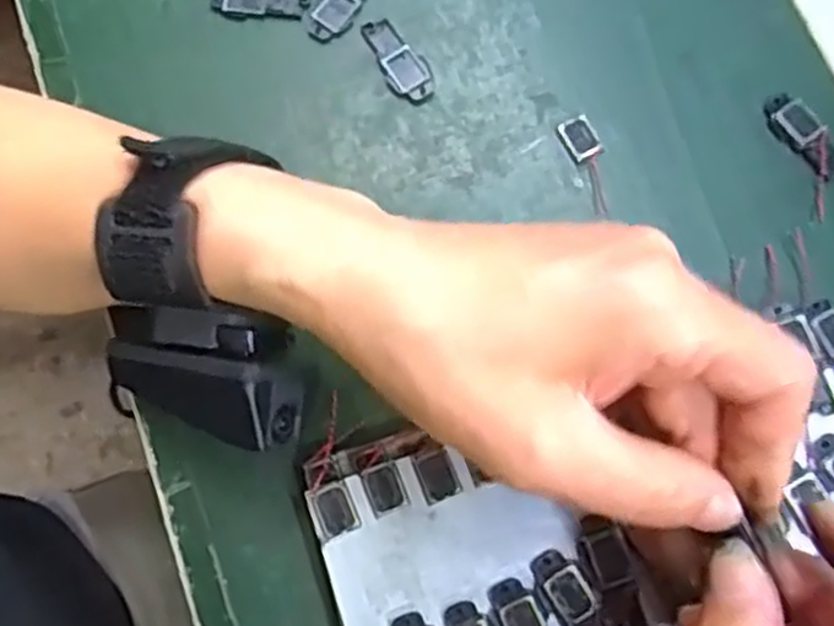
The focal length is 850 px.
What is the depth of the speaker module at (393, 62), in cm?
34.6
